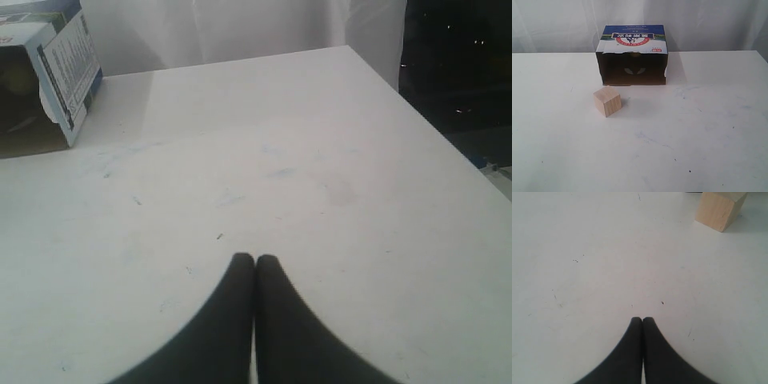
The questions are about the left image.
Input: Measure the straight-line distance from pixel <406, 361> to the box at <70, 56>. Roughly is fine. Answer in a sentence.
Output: They're about 51 cm apart.
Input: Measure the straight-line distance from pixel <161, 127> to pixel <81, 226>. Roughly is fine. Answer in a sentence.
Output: They're about 19 cm apart.
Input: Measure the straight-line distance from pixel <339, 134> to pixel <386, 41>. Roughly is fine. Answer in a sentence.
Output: They're about 36 cm apart.
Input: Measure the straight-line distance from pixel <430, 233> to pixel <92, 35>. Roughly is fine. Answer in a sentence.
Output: They're about 60 cm apart.
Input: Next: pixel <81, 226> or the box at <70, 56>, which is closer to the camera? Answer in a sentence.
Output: That would be pixel <81, 226>.
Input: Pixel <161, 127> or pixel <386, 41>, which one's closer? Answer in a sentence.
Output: That would be pixel <161, 127>.
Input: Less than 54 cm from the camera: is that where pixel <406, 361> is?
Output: yes
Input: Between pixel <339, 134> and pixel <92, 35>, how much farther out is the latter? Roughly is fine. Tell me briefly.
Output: Approximately 20 cm.
